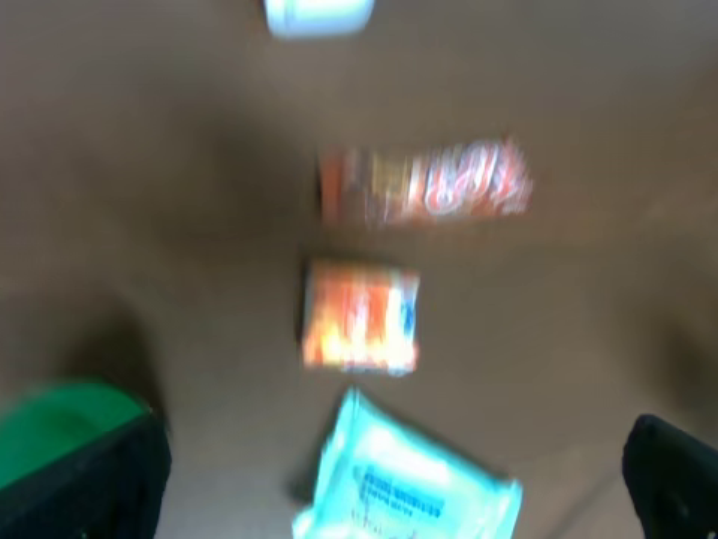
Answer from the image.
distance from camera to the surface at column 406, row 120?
38.2 cm
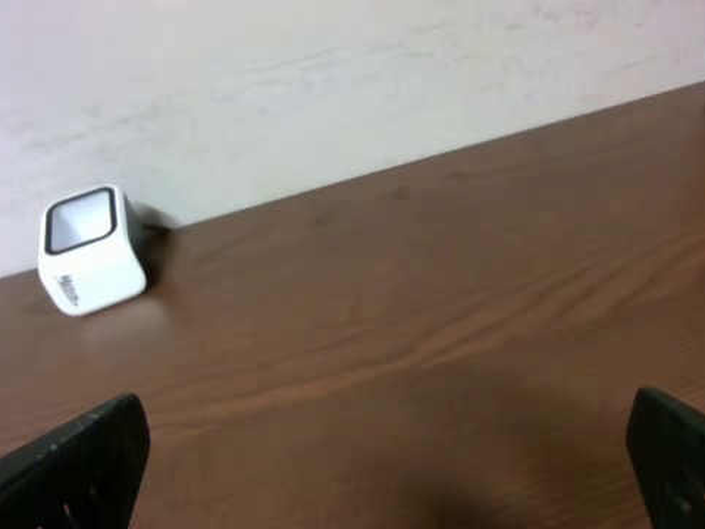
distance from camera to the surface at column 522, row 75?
56.3 cm
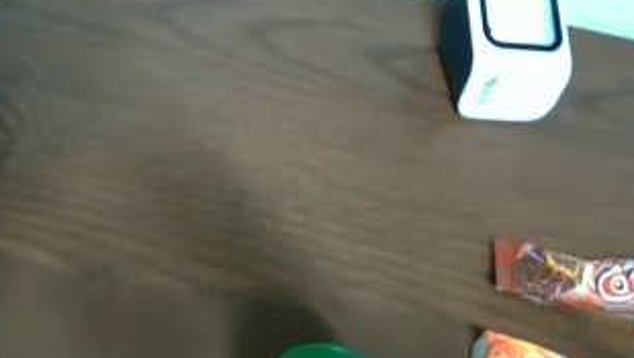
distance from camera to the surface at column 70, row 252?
41.5 cm
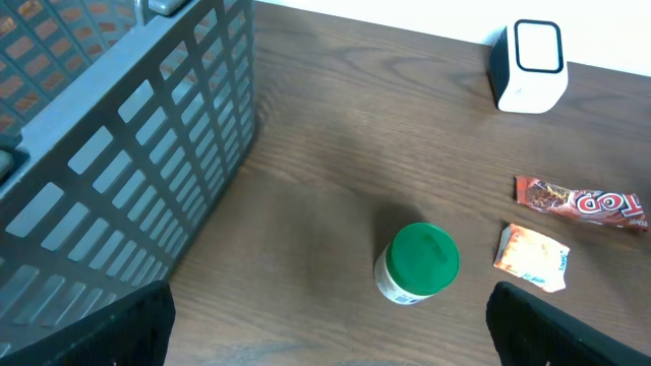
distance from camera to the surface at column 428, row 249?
31.1 cm
